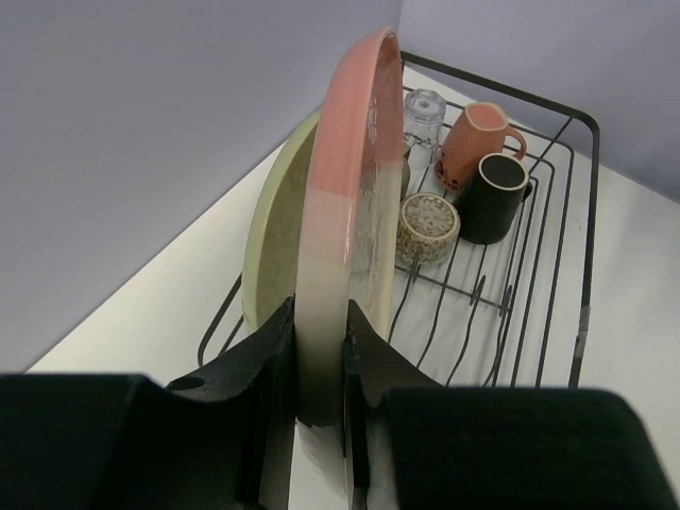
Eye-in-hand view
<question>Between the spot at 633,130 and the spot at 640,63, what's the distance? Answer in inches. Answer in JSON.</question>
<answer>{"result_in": 3.5}</answer>
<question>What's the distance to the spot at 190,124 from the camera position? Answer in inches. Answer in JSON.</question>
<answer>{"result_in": 15.2}</answer>
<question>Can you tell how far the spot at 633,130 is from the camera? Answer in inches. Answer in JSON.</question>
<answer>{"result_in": 21.7}</answer>
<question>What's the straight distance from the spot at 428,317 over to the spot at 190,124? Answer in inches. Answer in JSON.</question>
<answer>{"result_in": 11.8}</answer>
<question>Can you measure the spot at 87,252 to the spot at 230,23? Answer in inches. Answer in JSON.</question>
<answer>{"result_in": 9.2}</answer>
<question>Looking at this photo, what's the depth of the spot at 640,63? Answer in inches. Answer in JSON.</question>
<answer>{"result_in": 19.7}</answer>
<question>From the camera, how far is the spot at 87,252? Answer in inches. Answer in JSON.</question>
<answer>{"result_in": 14.2}</answer>
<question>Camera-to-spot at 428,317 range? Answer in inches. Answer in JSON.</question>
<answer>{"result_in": 16.9}</answer>
